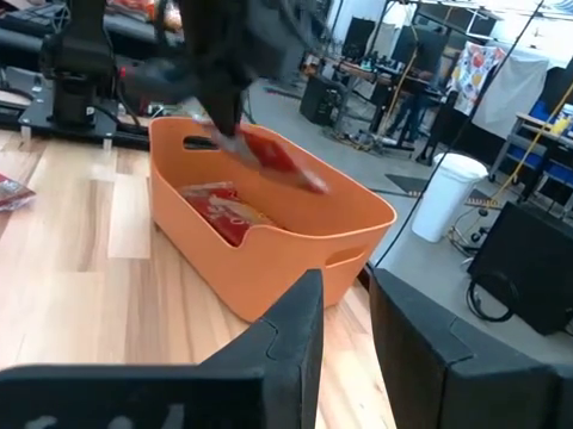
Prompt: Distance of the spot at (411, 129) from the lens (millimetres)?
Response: About 4526 millimetres

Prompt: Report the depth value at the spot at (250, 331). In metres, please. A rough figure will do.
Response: About 0.07 metres

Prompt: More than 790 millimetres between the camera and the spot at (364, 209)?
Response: No

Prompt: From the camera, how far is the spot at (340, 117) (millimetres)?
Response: About 4405 millimetres

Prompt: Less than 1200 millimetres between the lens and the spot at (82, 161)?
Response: Yes

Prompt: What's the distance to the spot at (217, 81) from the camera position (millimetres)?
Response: About 339 millimetres

